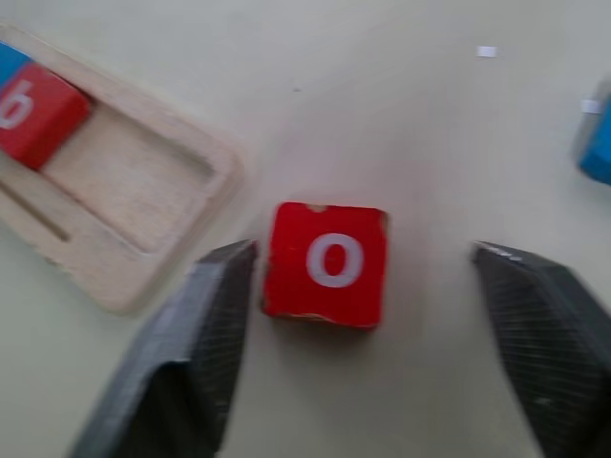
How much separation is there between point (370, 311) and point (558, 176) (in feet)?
0.223

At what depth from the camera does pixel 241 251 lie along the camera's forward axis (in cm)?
9.4

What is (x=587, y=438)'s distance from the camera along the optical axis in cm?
6.0

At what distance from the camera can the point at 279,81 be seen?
12.8 cm

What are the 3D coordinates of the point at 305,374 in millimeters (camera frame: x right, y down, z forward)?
(1, 37, 95)

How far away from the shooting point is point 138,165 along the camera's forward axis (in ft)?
0.401

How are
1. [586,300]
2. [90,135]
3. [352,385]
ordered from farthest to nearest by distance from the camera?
[90,135], [352,385], [586,300]

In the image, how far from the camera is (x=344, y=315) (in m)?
0.091

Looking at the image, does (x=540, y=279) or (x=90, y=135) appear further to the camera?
(x=90, y=135)

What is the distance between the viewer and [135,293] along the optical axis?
0.107 m

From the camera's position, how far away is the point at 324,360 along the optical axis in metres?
0.096

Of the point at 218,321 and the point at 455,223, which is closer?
the point at 218,321

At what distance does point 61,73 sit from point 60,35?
0.069 feet

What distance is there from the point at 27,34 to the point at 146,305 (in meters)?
0.128

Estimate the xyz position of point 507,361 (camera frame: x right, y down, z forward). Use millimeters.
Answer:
(44, 28, 80)

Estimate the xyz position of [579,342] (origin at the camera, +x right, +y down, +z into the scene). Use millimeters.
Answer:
(46, 19, 62)

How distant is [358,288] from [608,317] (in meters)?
0.048

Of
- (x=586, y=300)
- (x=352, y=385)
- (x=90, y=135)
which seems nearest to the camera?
(x=586, y=300)

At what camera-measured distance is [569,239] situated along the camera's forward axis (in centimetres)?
10.0

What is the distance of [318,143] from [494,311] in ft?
0.224

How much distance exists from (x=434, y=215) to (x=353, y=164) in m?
0.028

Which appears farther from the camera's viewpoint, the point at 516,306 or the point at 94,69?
the point at 94,69

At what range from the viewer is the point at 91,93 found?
13.6cm
